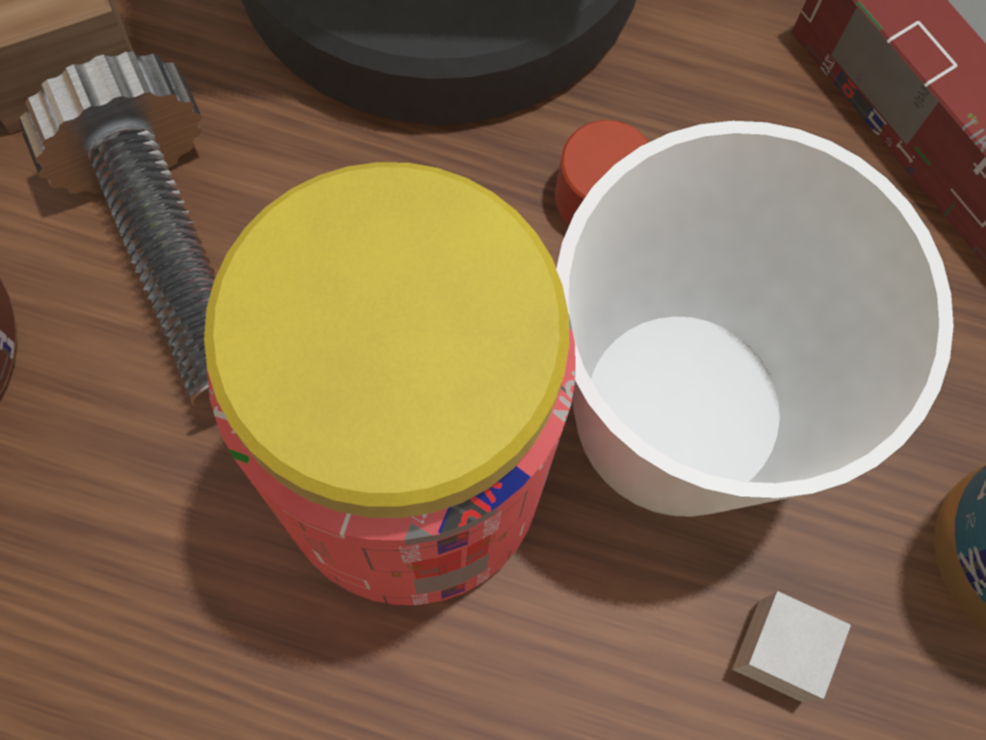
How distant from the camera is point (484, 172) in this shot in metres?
0.380

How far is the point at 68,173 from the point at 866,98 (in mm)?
238

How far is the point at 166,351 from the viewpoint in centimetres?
36.0

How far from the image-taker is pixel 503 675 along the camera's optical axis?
33.5 cm

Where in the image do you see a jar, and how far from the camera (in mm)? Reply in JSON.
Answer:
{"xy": [393, 375], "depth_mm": 223}

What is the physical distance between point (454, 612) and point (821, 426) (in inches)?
4.33

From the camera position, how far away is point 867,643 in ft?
1.119

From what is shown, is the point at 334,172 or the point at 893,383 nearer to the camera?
the point at 334,172

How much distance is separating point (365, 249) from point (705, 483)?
87 mm

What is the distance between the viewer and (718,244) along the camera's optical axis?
327 mm

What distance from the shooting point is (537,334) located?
22.6 centimetres

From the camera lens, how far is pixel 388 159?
14.96 inches

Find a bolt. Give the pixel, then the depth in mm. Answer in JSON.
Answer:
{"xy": [126, 153], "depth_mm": 342}

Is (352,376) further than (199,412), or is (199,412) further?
(199,412)

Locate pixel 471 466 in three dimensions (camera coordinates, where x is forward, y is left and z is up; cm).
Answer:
(21.8, 0.4, -1.7)

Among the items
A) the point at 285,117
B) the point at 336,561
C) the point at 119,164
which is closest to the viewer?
the point at 336,561

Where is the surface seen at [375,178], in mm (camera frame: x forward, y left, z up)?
(234, 22, 36)

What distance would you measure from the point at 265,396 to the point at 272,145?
177 millimetres

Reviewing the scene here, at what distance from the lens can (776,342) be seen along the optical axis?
34.9 cm
